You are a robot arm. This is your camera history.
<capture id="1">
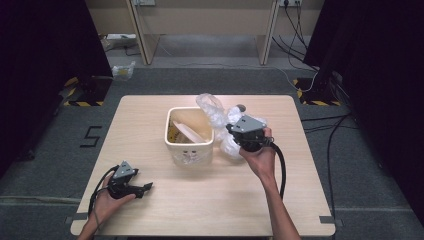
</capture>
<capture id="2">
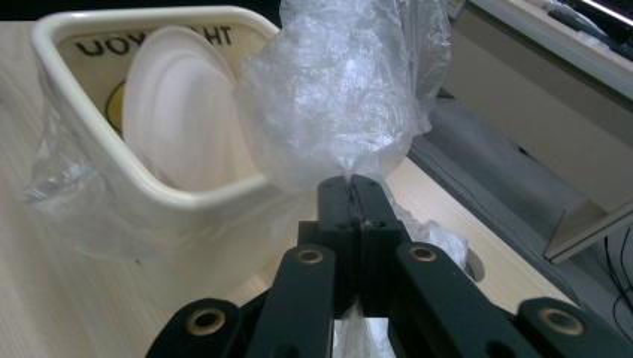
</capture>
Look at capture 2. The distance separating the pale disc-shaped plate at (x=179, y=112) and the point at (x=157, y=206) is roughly 0.071 m.
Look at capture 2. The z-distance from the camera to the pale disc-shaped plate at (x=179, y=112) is 0.183 m.
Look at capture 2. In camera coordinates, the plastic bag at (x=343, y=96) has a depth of 0.125 m.
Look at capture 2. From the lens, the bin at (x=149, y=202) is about 0.132 m away.
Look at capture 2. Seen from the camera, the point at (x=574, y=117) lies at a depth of 1.170 m.
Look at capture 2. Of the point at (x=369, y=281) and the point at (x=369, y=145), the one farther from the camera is the point at (x=369, y=145).
